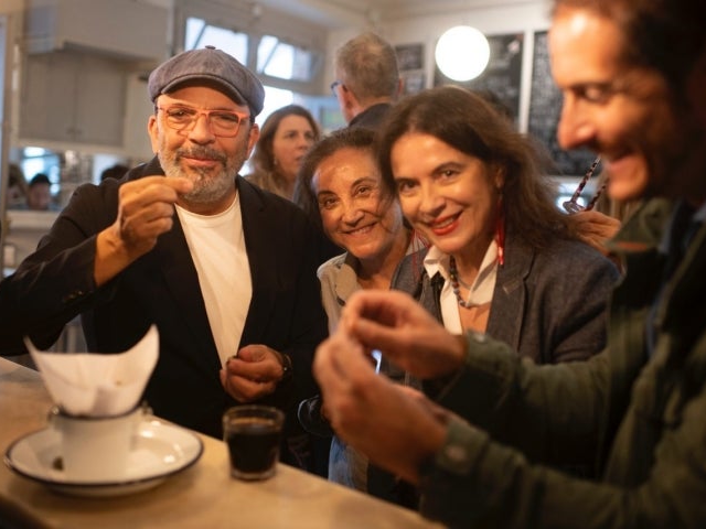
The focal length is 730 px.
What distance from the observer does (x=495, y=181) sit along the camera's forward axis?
167cm

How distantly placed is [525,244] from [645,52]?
0.70m

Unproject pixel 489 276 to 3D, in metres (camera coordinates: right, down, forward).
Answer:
(0.30, 0.03, 1.59)

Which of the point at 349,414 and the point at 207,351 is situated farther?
the point at 207,351

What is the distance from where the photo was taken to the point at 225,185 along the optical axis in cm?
214

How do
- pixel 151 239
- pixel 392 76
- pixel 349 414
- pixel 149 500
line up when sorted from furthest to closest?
1. pixel 392 76
2. pixel 151 239
3. pixel 149 500
4. pixel 349 414

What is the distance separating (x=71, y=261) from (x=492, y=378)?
107cm

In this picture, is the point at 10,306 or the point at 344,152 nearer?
the point at 10,306

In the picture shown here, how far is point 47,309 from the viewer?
5.70 ft

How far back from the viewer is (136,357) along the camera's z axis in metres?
1.21

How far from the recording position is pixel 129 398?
1.11 metres

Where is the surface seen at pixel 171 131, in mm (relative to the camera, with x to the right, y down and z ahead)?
(-521, -382, 2088)

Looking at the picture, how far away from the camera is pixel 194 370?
1967mm

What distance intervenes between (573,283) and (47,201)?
5.17 meters

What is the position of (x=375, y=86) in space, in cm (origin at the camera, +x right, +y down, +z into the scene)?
(11, -84, 342)

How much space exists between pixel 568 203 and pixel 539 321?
69 cm

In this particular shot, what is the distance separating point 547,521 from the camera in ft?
2.81

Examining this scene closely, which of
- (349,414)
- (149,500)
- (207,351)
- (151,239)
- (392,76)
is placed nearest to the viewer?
(349,414)

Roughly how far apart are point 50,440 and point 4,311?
2.16ft

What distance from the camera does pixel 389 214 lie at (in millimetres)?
2238

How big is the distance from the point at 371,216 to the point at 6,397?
1.12m

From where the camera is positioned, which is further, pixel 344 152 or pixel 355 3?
pixel 355 3

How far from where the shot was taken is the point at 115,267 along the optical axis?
1697 mm
